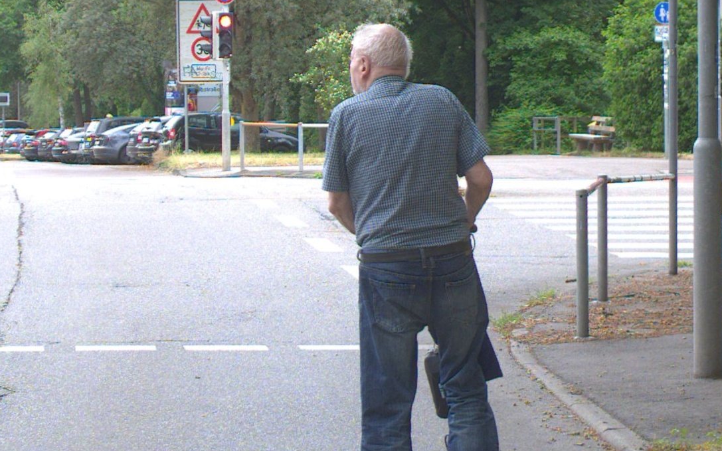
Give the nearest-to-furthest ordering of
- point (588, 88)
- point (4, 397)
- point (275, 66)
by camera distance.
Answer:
point (4, 397), point (275, 66), point (588, 88)

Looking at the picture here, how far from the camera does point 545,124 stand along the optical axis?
5932cm

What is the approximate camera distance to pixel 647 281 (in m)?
19.2

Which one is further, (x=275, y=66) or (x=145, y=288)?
(x=275, y=66)

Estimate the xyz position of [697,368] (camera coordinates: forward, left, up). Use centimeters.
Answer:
(1331, -196, -83)

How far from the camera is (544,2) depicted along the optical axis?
204ft

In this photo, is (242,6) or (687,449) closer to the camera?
(687,449)

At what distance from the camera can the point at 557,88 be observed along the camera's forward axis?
60.2m

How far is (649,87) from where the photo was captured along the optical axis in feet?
161

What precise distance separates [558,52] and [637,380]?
4865 centimetres

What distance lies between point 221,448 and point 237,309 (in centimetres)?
647

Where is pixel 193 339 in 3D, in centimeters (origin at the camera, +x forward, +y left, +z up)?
(1511, 111, -75)

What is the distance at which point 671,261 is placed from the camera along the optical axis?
22.1 m

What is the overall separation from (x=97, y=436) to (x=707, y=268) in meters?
11.0

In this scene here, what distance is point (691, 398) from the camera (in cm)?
1193

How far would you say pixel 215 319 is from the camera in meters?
16.4

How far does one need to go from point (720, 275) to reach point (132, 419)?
9640 mm

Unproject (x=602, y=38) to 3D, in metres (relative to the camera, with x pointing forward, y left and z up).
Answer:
(60.21, -6.39, 4.93)

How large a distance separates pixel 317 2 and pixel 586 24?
8.53 metres

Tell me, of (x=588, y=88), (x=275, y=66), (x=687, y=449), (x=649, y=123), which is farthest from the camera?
(x=588, y=88)

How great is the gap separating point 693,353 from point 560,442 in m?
3.49

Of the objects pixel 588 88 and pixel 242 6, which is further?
pixel 588 88

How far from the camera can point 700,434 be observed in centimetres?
1058
